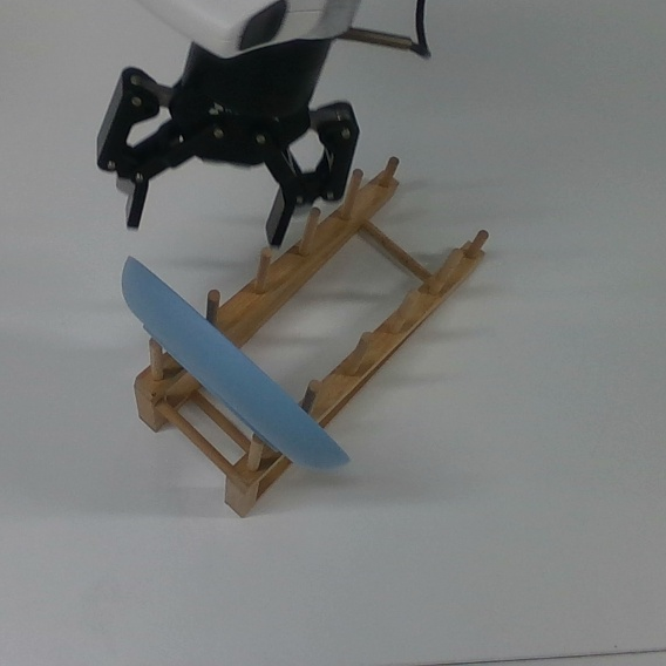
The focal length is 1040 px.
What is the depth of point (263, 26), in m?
0.496
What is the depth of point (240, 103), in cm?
55.9
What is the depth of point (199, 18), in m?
0.481
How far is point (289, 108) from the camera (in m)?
0.567
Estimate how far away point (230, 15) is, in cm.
47.6
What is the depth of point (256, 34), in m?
0.496
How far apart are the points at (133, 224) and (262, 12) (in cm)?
19.8
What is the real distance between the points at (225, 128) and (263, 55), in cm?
6.3
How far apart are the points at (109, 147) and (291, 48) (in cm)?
12.6
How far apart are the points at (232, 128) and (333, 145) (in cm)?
6.2
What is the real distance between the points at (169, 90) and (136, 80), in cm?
2.0
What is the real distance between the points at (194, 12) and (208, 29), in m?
0.010
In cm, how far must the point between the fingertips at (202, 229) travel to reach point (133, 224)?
4.7
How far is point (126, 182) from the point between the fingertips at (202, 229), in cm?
6.5
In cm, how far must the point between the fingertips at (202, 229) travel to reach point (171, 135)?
7.1
